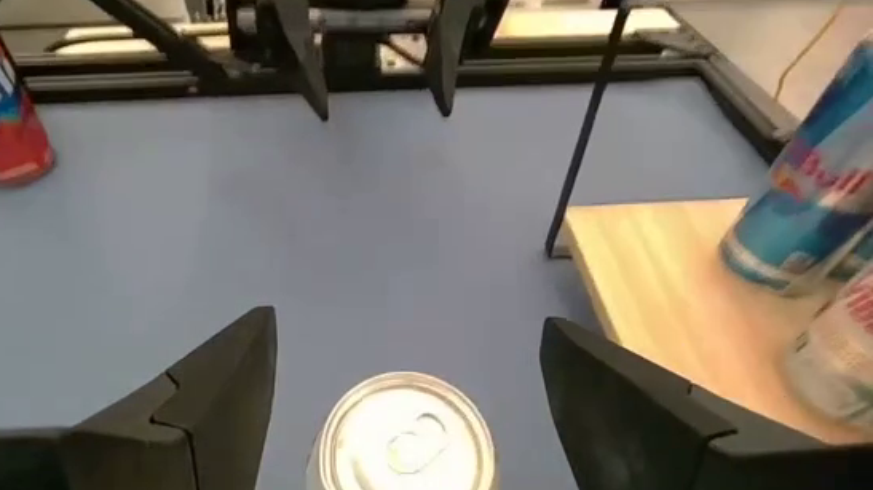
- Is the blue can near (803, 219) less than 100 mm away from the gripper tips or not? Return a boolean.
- false
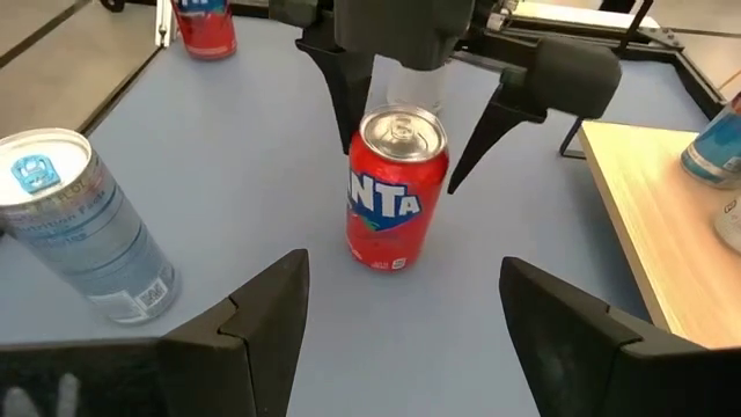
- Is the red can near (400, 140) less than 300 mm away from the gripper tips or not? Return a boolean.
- true
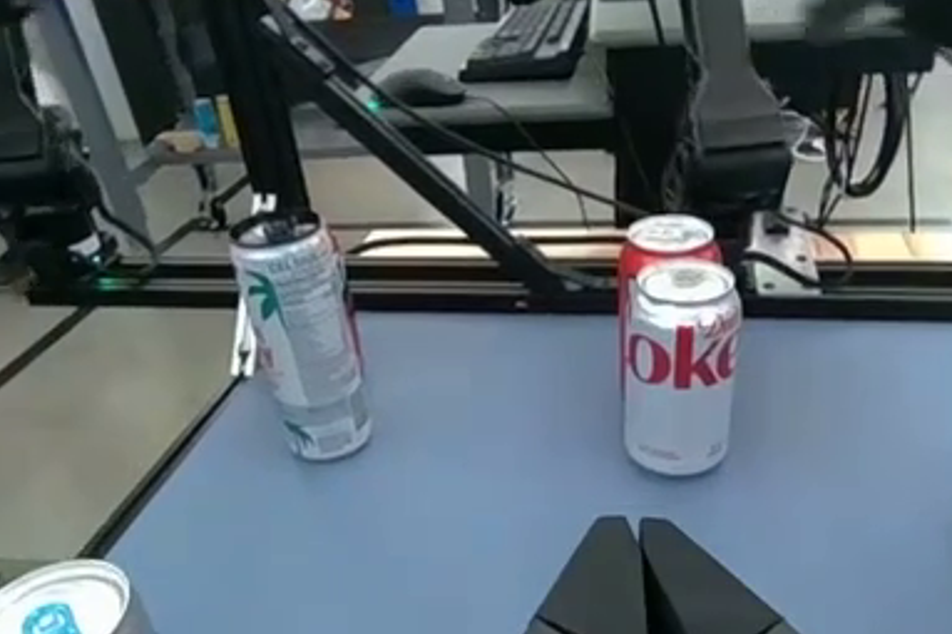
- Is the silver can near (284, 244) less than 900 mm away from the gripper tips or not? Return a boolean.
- true
